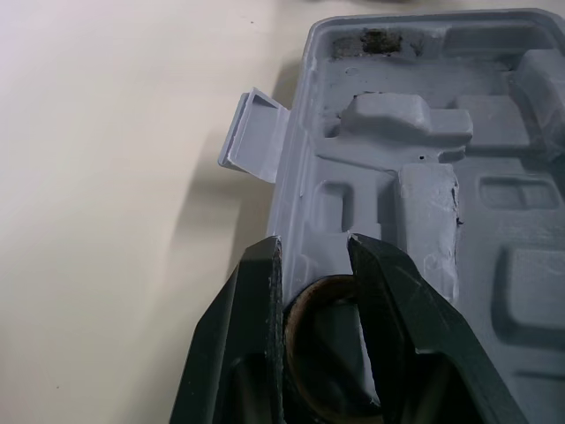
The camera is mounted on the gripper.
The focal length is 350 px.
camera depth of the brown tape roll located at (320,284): 101 millimetres.
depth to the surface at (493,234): 114 millimetres.
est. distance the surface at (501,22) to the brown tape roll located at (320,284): 166 millimetres.
